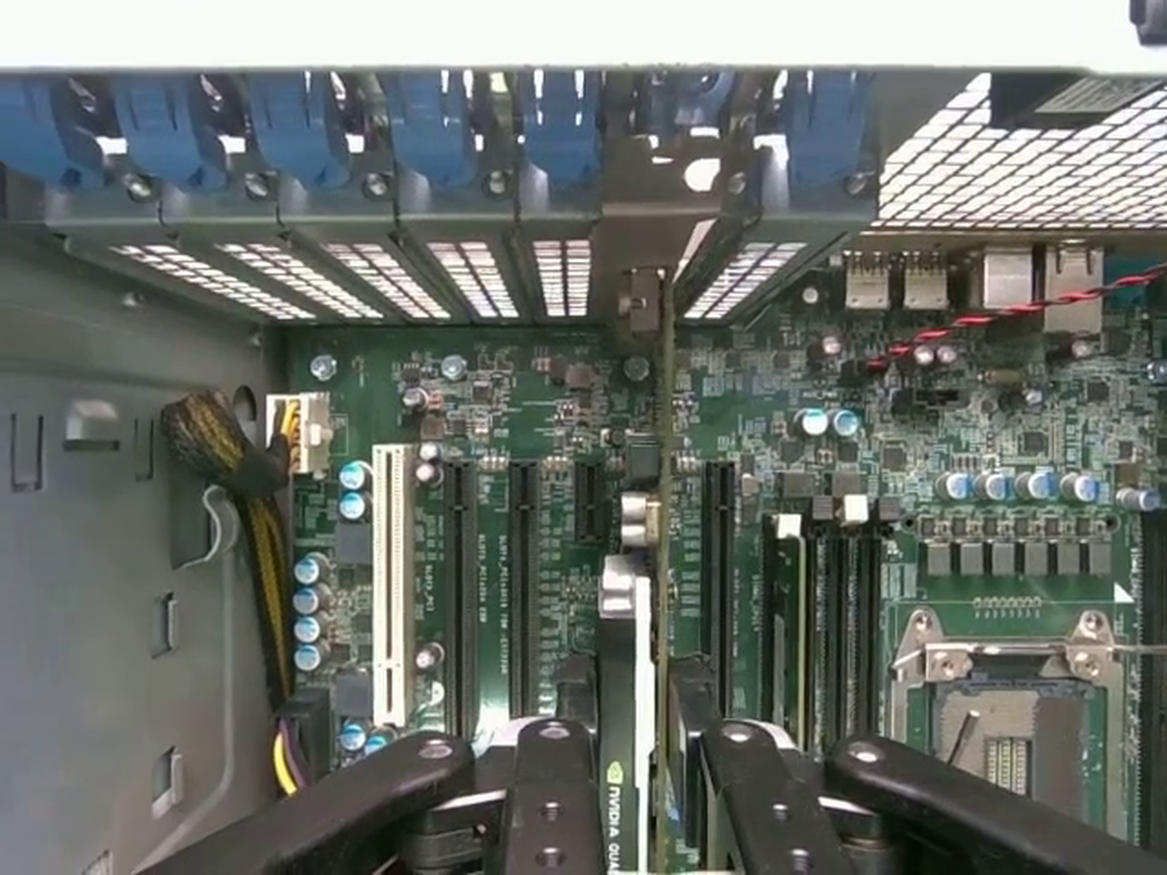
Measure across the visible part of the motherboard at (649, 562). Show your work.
True span ≈ 27.3 cm
Endpoints: (297, 558), (1141, 568)
Span in pixels = √((1141 - 297)² + (568 - 558)²) = 844 px
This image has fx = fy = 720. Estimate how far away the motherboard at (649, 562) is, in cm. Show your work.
Distance from the camera = focal length × true span / span in pixels = 720 × 27.3 / 844 = 23.3 cm
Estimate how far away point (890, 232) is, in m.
0.19
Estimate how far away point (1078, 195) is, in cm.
16.6
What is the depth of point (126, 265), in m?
0.14
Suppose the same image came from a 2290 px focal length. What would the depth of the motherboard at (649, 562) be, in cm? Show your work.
Distance from the camera = focal length × true span / span in pixels = 2290 × 27.3 / 844 = 74.1 cm
